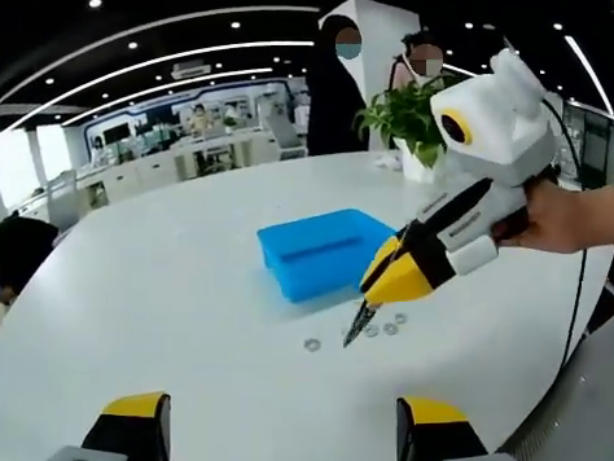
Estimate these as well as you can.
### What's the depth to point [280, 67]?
approx. 500.0cm

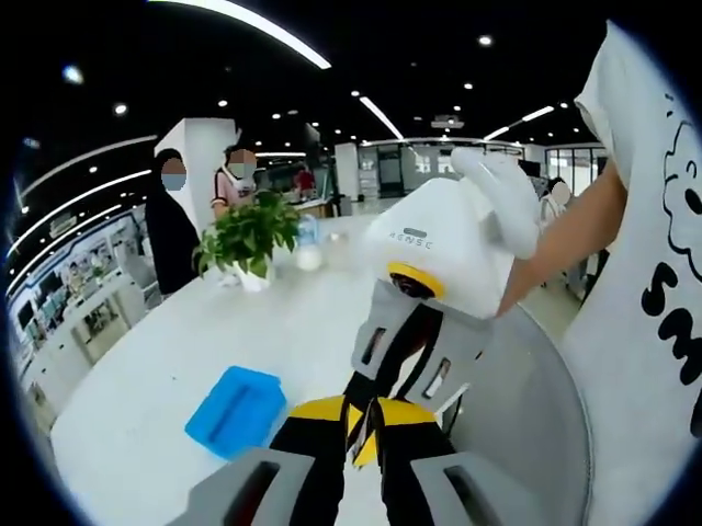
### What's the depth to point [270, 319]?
approx. 59.4cm

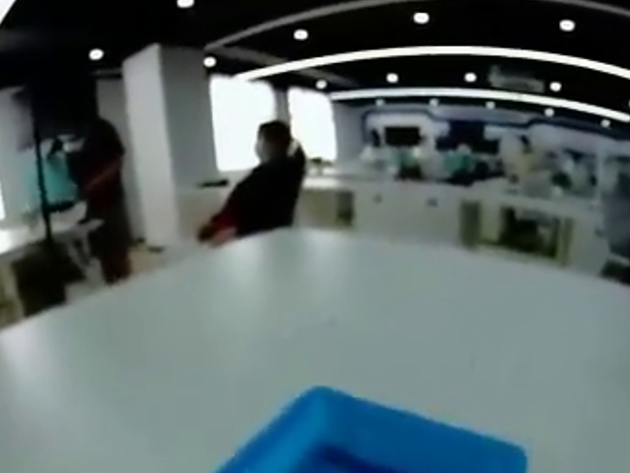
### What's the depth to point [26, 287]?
approx. 202.2cm

